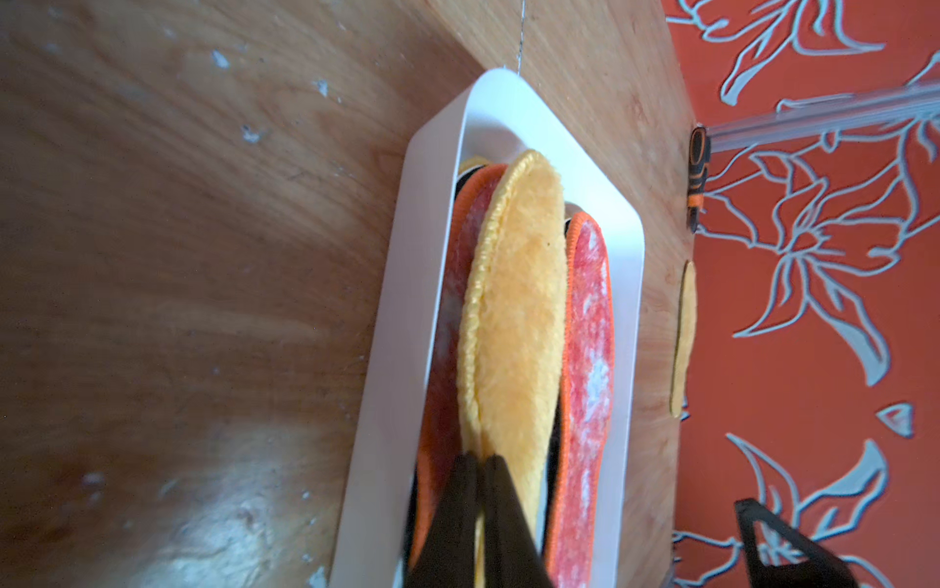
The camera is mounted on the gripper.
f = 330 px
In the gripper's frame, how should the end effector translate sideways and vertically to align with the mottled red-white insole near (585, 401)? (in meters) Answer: 0.066 m right, 0.059 m down
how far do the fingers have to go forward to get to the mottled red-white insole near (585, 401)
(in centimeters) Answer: approx. 8.4 cm
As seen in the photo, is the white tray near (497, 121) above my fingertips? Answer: yes
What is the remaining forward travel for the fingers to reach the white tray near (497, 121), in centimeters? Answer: approx. 8.1 cm
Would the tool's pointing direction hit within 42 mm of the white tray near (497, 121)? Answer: no
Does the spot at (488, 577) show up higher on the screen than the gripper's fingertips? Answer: no
